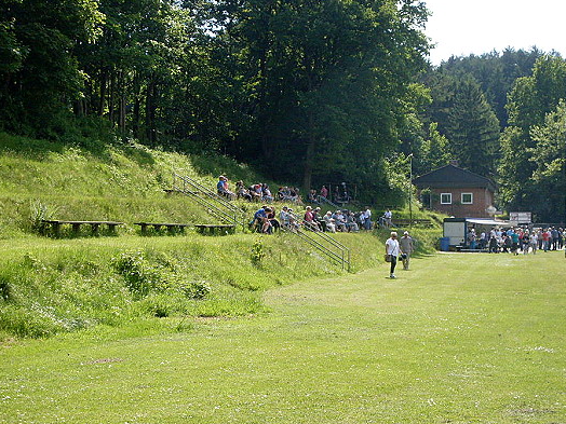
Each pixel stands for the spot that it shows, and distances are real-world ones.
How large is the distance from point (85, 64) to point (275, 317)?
27.7 meters

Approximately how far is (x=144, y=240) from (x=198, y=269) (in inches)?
110

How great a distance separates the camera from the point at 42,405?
8.62m

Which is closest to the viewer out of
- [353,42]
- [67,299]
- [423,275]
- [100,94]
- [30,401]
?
[30,401]

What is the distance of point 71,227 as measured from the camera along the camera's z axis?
2380 centimetres

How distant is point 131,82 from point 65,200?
84.3 ft

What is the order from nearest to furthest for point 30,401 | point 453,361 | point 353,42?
1. point 30,401
2. point 453,361
3. point 353,42

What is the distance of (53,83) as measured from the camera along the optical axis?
33946mm

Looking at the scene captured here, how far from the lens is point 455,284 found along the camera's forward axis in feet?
89.5

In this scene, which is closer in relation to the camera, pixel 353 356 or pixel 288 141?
pixel 353 356

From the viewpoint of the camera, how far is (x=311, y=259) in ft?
102

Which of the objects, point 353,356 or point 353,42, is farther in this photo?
point 353,42

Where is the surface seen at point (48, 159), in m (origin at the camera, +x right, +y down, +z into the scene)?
(-9.64, -2.17, 30.99)

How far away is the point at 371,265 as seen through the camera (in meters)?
37.2

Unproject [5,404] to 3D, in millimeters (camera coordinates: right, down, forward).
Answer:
(-3158, 2191, 8643)

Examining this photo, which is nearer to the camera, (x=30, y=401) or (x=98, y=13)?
(x=30, y=401)

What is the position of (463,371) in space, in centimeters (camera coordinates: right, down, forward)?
(253, 224, 1057)

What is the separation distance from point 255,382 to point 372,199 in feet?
182

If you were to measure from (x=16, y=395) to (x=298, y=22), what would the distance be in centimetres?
4809

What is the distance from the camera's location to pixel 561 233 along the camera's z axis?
228 ft

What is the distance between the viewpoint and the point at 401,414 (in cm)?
818

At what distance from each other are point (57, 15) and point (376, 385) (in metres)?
28.2

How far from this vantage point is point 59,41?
108 feet
